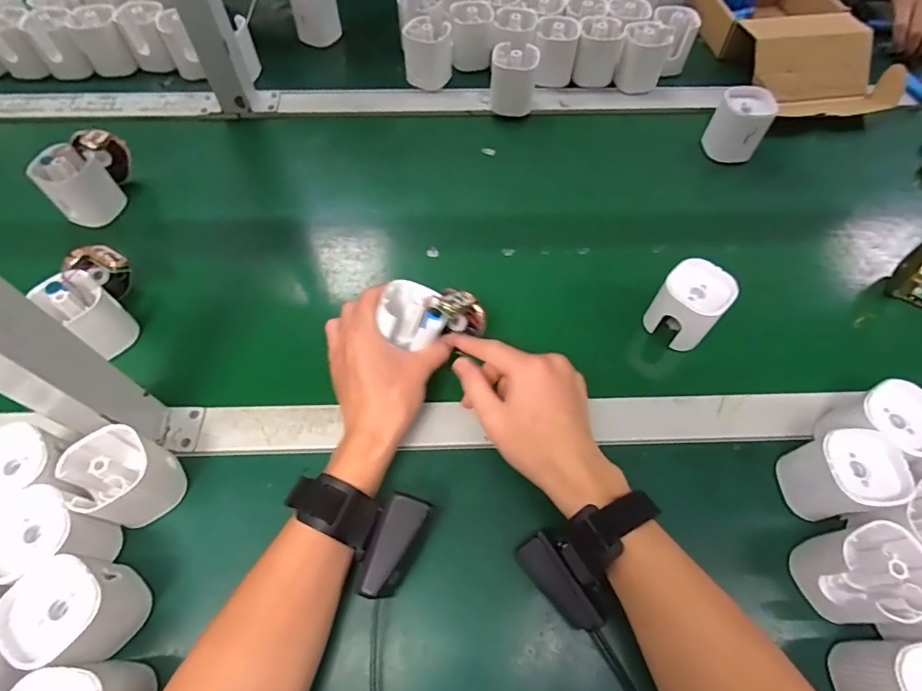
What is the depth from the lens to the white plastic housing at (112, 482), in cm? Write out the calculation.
Edge pixels: (54, 476), (186, 476)
Physical size across the line of sight ≈ 9.8 cm
Apparent size = 186 - 54 = 132 px
Focal length ≈ 500 px
Distance from the camera = focal length × physical size / apparent size = 500 × 9.8 / 132 = 37.1 cm
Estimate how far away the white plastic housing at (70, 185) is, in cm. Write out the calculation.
Edge pixels: (46, 147), (114, 220)
Physical size across the line of sight ≈ 10.6 cm
Apparent size = √((114 - 46)² + (220 - 147)²) = 100 px
Distance from the camera = focal length × physical size / apparent size = 500 × 10.6 / 100 = 53.0 cm
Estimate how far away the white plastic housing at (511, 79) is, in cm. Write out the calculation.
Edge pixels: (511, 43), (504, 116)
Physical size across the line of sight ≈ 9.3 cm
Apparent size = √((511 - 504)² + (116 - 43)²) = 73 px
Distance from the camera = focal length × physical size / apparent size = 500 × 9.3 / 73 = 63.7 cm
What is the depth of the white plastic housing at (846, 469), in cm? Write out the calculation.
Edge pixels: (778, 484), (906, 459)
Physical size across the line of sight ≈ 9.8 cm
Apparent size = √((906 - 778)² + (484 - 459)²) = 130 px
Distance from the camera = focal length × physical size / apparent size = 500 × 9.8 / 130 = 37.7 cm
